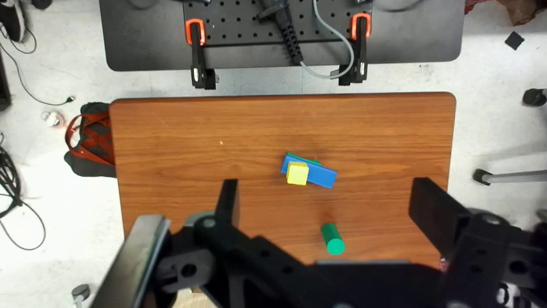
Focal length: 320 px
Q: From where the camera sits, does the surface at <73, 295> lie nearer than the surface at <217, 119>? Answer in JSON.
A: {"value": false}
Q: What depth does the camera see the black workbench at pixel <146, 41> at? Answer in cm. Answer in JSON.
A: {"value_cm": 53.3}
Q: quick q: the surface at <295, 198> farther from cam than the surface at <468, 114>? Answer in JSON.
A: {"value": false}
